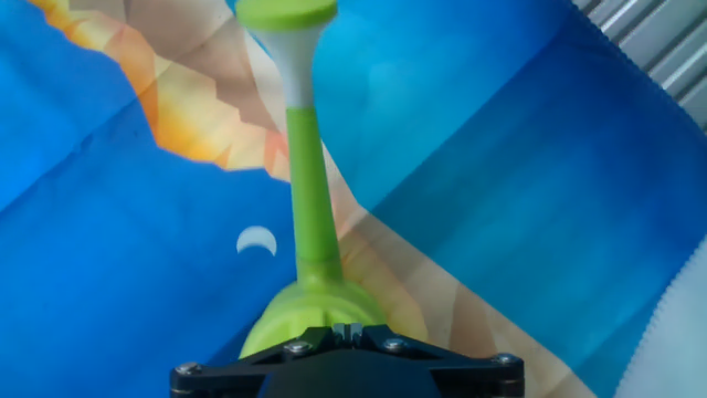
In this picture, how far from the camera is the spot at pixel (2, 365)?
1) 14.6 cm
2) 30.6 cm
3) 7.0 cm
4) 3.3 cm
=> 2)
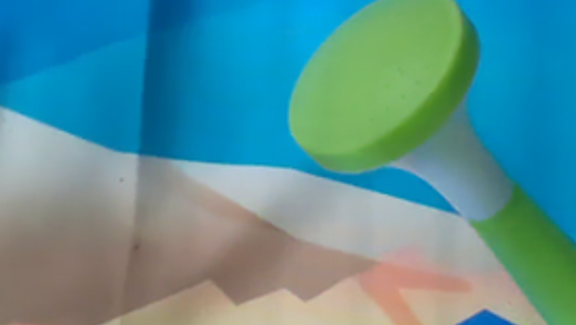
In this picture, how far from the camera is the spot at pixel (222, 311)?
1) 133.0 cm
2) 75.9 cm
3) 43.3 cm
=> 3)
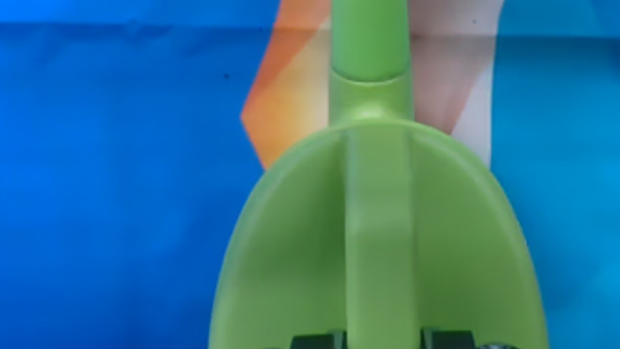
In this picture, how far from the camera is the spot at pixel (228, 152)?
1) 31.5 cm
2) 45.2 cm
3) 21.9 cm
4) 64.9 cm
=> 2)
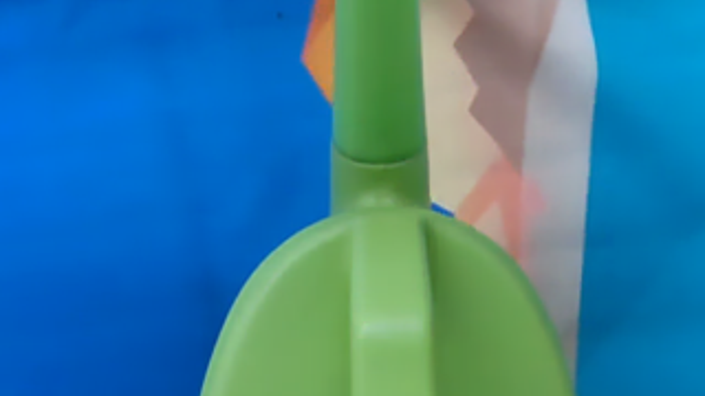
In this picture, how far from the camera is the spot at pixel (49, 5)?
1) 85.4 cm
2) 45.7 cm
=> 2)
